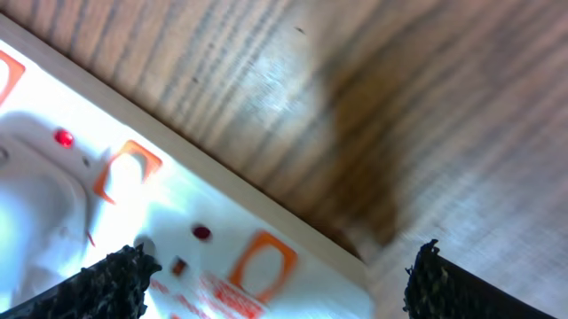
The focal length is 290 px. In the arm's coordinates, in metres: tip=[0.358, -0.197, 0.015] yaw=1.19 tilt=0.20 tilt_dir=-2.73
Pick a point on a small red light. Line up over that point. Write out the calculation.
Small red light: pixel (64, 137)
Going straight down, the gripper lands at: (281, 263)
Gap right in the image ≈ -0.071 m
Gap up in the image ≈ 0.040 m
Image right, in the arm's axes = (cos(yaw), sin(yaw)) = (cos(1.19), sin(1.19)) = (0.372, 0.928)
Image up, in the arm's axes = (-sin(yaw), cos(yaw)) = (-0.928, 0.372)
Move = gap right × image right + gap up × image up = -0.071 × (0.372, 0.928) + 0.040 × (-0.928, 0.372) = (-0.064, -0.051) m
Goal = tip + move = (0.358, -0.197) + (-0.064, -0.051) = (0.294, -0.248) m
Distance to move = √((-0.064)² + (-0.051)²) = 0.082 m
Lined up before the move (within 0.02 m)? 0.082 ≥ 0.02, so no
